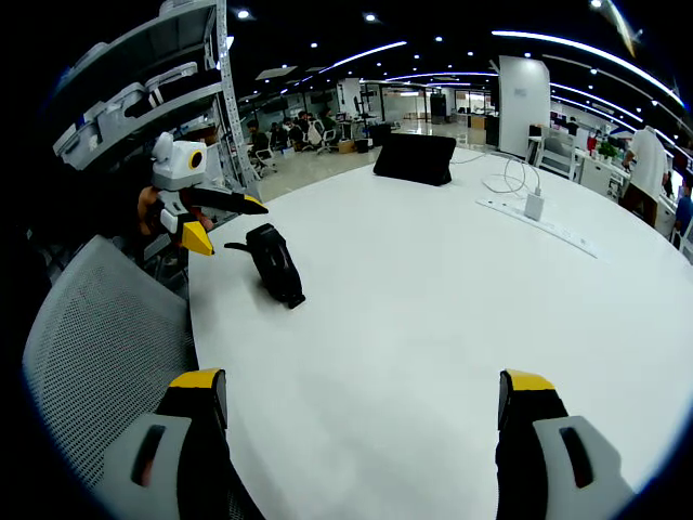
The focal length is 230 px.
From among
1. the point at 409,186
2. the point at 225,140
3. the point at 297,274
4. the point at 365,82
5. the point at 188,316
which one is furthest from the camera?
the point at 365,82

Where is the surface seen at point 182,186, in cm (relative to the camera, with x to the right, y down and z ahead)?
(-24.2, -11.1, 24.1)

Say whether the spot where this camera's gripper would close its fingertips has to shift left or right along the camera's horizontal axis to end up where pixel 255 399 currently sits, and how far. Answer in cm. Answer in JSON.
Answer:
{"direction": "left", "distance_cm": 10.4}

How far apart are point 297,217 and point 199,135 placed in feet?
3.182

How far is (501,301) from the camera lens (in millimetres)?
238

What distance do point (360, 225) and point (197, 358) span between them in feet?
1.130

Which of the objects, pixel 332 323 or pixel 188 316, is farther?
pixel 188 316

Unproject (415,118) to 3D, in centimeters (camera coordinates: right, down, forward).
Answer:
(158.1, -389.3, 504.4)

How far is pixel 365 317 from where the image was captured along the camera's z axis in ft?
0.835

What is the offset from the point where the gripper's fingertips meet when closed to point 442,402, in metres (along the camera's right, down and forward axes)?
(0.072, 0.057, 0.040)

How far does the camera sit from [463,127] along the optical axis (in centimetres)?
491.3

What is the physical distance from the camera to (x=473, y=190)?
20.03 inches

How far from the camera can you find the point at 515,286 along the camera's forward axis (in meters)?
0.251

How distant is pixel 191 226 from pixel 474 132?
6654 millimetres

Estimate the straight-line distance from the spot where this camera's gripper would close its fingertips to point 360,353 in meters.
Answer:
0.097

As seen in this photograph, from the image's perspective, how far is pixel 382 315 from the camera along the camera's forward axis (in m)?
0.253

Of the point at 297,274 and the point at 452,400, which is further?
the point at 297,274

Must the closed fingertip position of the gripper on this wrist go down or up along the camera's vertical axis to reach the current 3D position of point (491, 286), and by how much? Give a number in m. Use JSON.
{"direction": "up", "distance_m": 0.035}

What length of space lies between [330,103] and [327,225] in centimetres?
635.2

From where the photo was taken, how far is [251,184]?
3.174ft

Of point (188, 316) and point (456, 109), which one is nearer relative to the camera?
point (188, 316)

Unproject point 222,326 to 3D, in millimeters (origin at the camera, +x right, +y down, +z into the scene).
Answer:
(-179, 82, 266)

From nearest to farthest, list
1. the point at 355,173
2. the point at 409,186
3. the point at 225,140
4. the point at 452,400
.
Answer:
1. the point at 452,400
2. the point at 409,186
3. the point at 355,173
4. the point at 225,140

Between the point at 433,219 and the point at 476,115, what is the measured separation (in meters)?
6.462

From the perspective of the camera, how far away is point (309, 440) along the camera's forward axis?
0.152m

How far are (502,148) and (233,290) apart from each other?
6.351m

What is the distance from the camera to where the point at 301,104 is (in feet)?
16.164
